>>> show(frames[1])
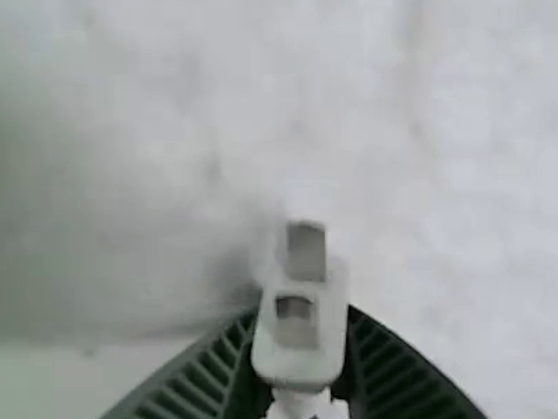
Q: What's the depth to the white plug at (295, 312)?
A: approximately 112 mm
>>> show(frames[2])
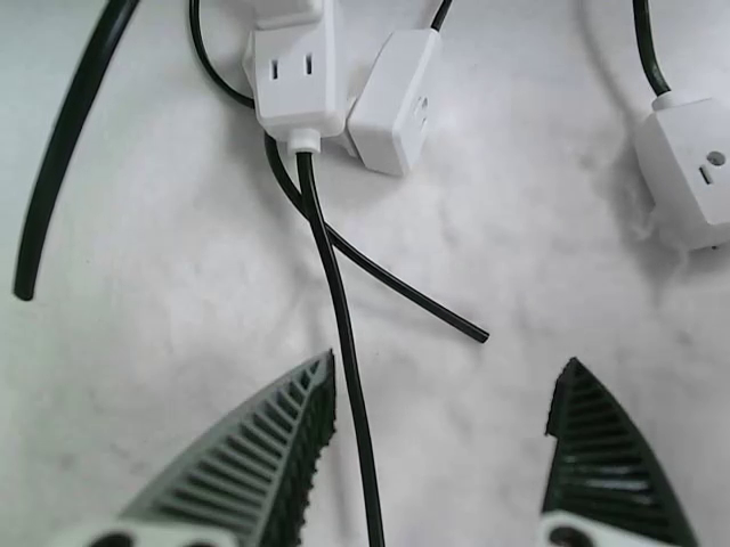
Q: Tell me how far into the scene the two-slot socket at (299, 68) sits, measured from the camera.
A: approximately 165 mm
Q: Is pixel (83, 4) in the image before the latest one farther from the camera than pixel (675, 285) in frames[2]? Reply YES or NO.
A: NO
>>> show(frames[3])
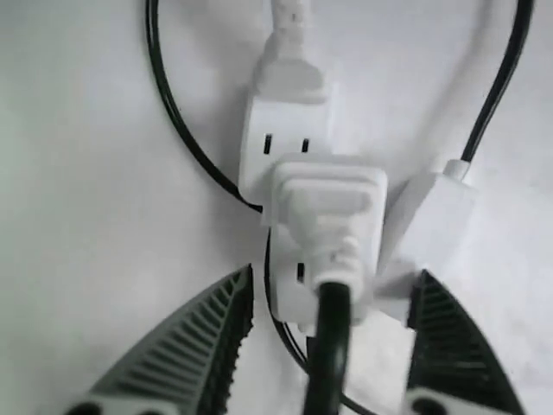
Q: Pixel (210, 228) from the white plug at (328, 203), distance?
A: approximately 69 mm
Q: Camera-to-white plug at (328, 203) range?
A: approximately 108 mm
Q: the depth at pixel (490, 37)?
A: approximately 146 mm
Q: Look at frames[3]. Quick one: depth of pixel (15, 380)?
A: approximately 175 mm
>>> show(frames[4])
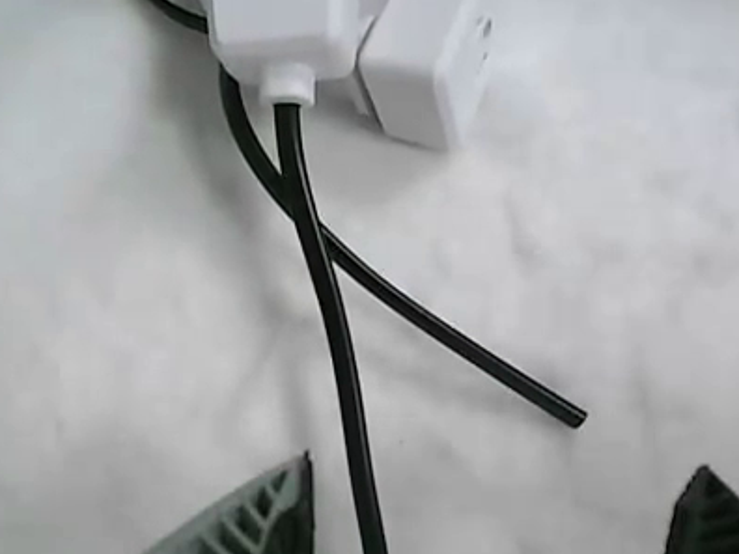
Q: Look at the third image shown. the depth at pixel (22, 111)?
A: approximately 156 mm
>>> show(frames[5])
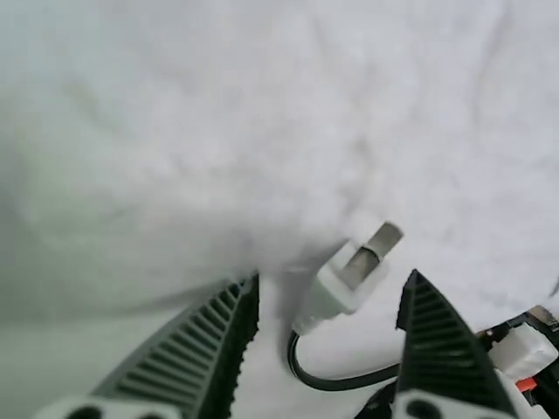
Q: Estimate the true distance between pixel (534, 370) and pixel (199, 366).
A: approximately 232 mm
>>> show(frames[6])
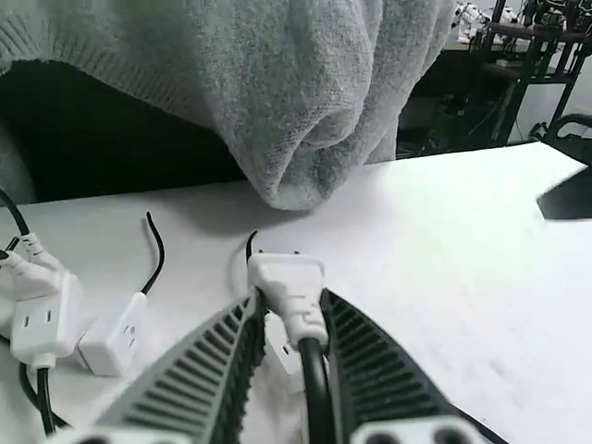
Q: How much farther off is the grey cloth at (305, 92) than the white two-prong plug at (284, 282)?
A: approximately 204 mm
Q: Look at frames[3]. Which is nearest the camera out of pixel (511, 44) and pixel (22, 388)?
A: pixel (511, 44)
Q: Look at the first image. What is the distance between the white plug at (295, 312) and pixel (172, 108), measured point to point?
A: approximately 42 mm
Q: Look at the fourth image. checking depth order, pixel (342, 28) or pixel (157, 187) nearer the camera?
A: pixel (342, 28)
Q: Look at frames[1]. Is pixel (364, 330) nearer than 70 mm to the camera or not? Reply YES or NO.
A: NO
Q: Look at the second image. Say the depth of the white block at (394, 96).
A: approximately 169 mm
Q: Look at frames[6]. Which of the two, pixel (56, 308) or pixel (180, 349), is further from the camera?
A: pixel (56, 308)
